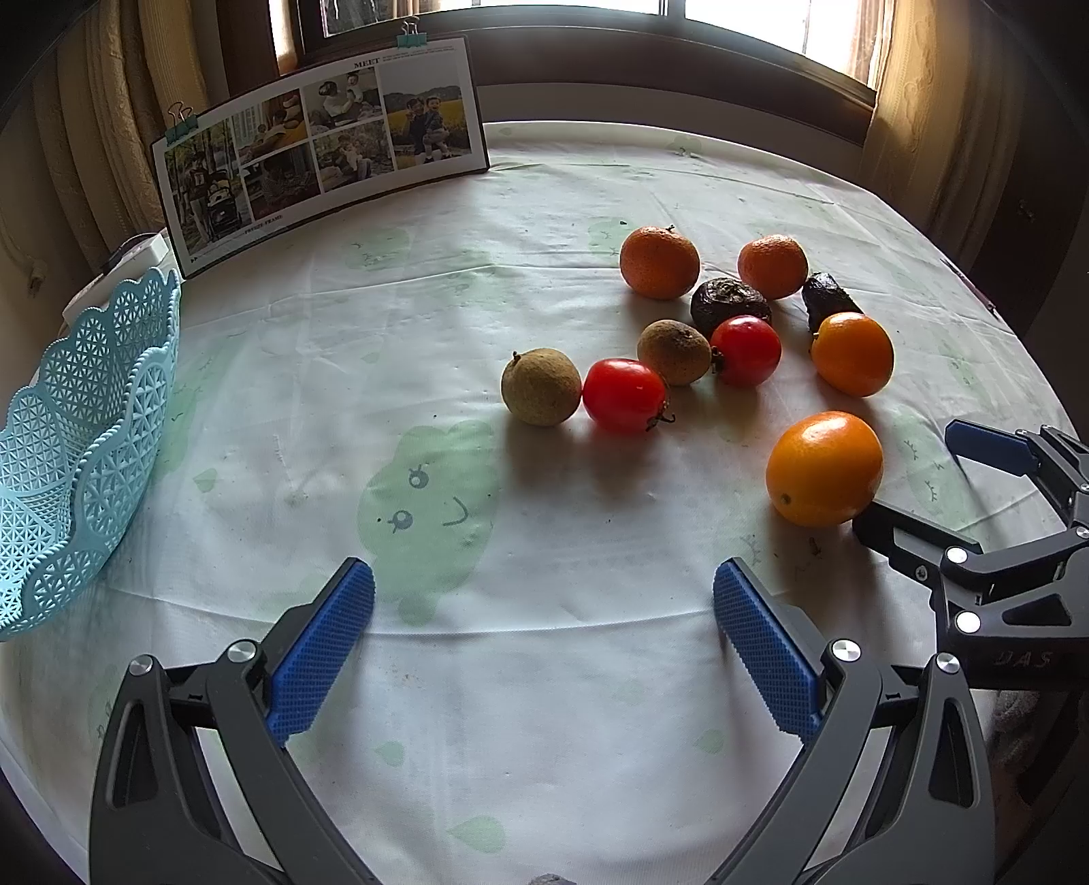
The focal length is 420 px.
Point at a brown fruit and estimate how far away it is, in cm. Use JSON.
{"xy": [542, 387], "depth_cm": 12.9}
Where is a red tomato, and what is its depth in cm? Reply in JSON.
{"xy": [623, 395], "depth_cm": 12.8}
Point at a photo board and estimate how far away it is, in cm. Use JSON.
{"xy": [320, 150], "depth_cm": 24.3}
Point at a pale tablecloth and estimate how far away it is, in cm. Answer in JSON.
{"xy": [341, 382], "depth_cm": 15.9}
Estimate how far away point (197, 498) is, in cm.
12.5
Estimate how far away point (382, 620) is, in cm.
10.6
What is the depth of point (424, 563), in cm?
11.6
